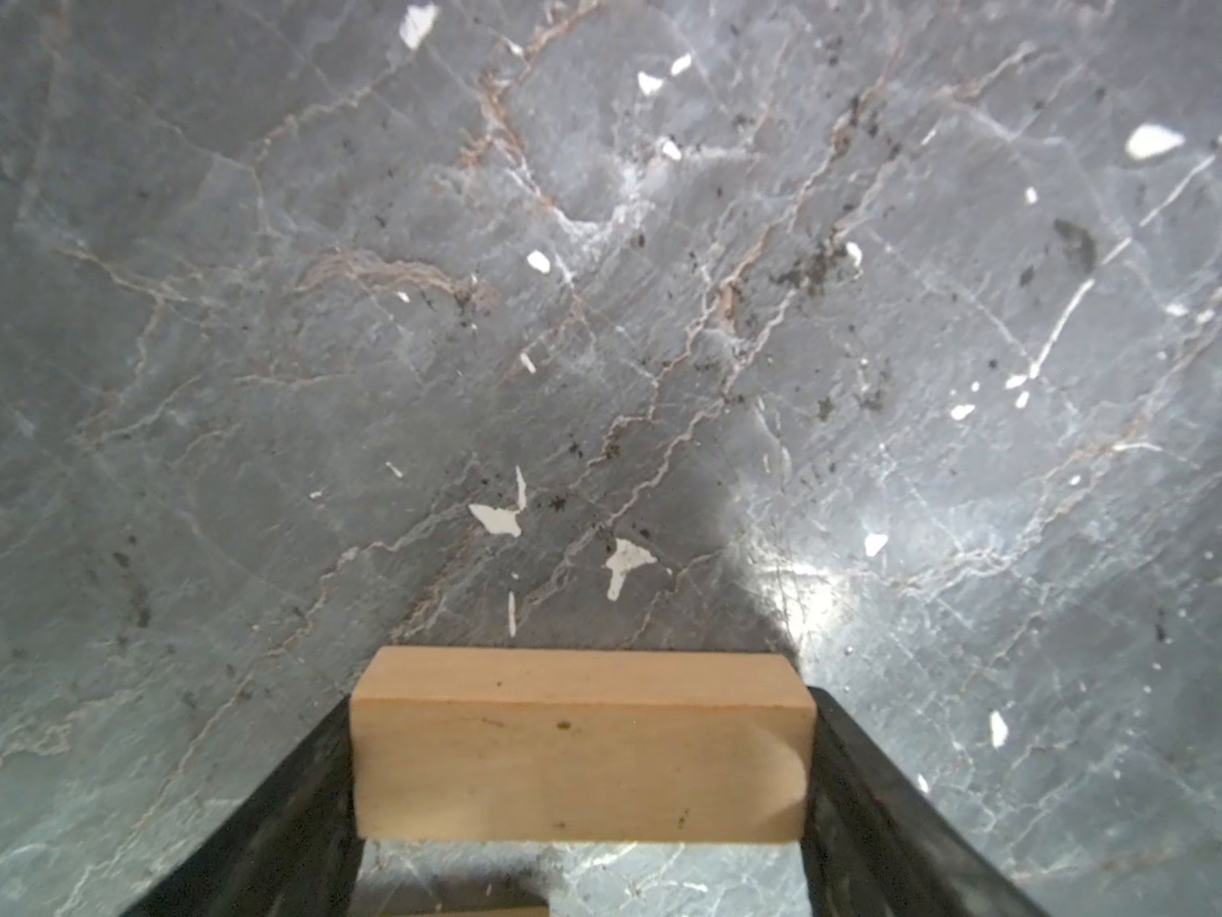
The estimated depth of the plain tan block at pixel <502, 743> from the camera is 84mm.
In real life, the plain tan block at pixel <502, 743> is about 75mm long.
